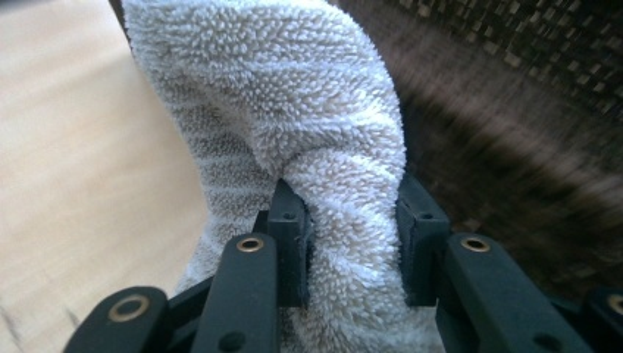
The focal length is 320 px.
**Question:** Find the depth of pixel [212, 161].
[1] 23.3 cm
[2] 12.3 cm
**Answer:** [2]

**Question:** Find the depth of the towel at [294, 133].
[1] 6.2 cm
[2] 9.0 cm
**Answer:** [2]

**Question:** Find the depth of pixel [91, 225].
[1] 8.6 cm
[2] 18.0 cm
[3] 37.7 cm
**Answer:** [2]

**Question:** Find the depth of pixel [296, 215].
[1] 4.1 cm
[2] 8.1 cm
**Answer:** [2]

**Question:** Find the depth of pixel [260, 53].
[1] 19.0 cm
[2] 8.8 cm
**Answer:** [2]

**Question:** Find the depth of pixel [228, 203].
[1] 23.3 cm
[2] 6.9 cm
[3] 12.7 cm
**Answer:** [3]

